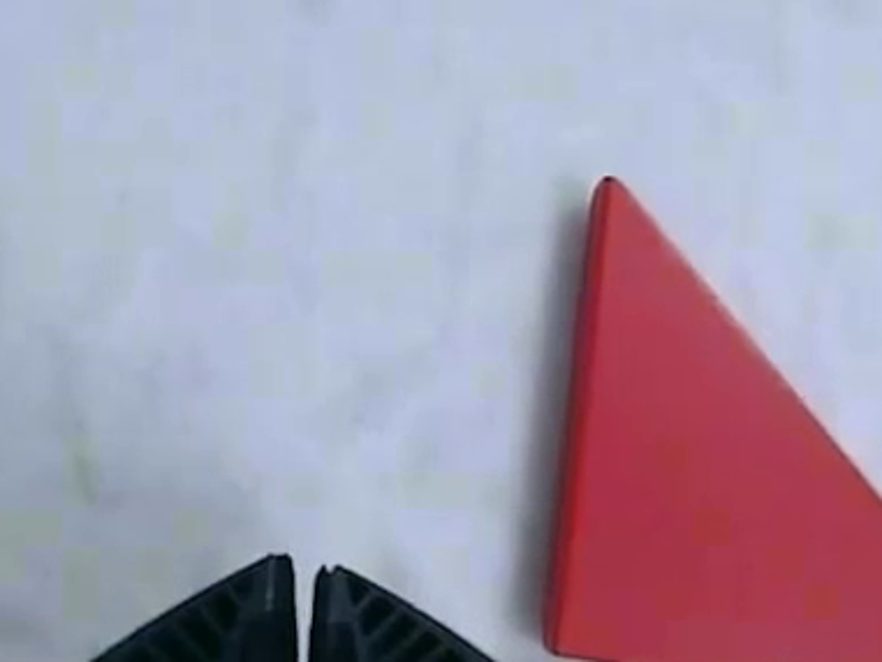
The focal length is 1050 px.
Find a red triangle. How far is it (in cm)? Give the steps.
Location: (728, 503)
Endpoints: (575, 659), (836, 444)
Apparent size = √((836 - 575)² + (659 - 444)²) = 338 px
True size ≈ 4.8 cm
Depth = focal length × true size / apparent size = 1050 × 4.8 / 338 = 14.9 cm
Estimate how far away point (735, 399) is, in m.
0.148
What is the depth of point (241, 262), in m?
0.157
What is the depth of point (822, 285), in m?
0.153
